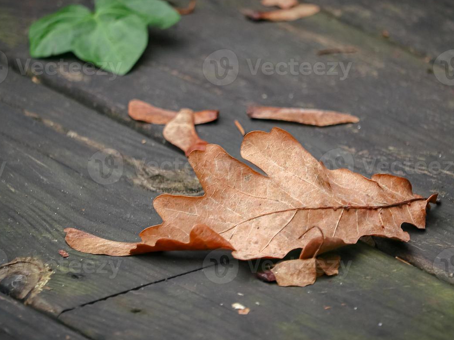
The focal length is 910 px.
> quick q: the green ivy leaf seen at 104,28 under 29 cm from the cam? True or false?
False.
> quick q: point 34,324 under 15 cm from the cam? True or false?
False.
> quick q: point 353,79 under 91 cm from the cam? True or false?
True.
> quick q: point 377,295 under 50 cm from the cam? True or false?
True.
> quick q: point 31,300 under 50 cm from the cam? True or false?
True.
